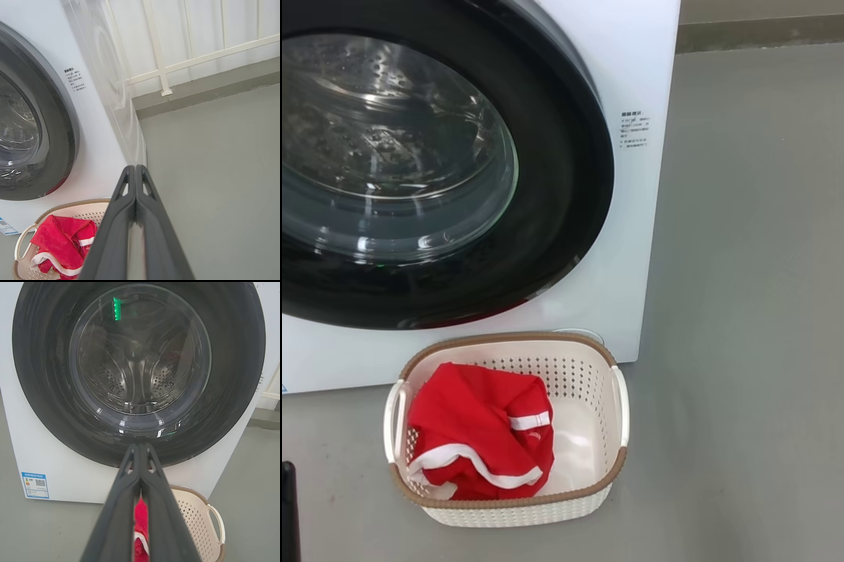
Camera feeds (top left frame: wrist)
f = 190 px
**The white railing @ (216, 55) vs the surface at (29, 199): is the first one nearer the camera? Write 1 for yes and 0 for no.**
0

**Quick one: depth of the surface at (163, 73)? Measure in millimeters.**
It's roughly 1193 millimeters from the lens.

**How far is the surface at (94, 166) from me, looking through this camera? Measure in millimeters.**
510 millimeters or so.

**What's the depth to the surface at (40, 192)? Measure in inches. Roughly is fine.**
About 20 inches.

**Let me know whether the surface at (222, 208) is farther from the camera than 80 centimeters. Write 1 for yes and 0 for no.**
0

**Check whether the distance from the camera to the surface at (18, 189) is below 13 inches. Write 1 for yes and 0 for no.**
0

